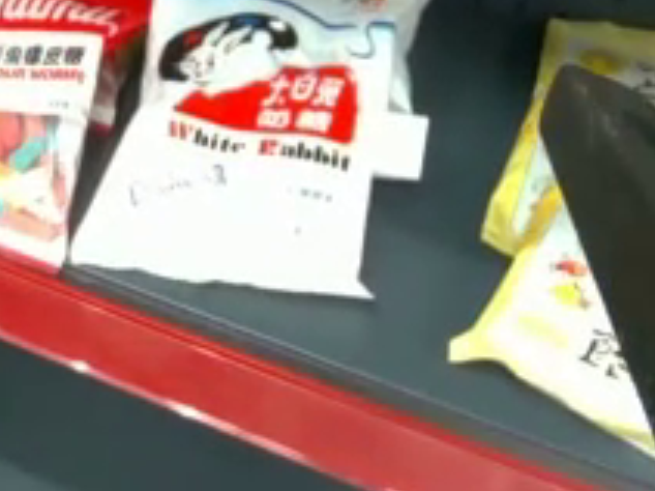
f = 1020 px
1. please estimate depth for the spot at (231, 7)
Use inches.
In camera coordinates, the spot at (231, 7) has a depth of 21.3 in.
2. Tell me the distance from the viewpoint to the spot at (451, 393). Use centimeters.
Seen from the camera, the spot at (451, 393) lies at a depth of 47.3 cm.
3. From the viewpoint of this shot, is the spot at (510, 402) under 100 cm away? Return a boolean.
True
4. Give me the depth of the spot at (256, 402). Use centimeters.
The camera sees the spot at (256, 402) at a depth of 47.9 cm.
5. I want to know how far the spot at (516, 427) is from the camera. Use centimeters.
The distance between the lens and the spot at (516, 427) is 46.9 cm.
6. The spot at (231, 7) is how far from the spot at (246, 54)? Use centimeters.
The distance of the spot at (246, 54) from the spot at (231, 7) is about 3.5 cm.
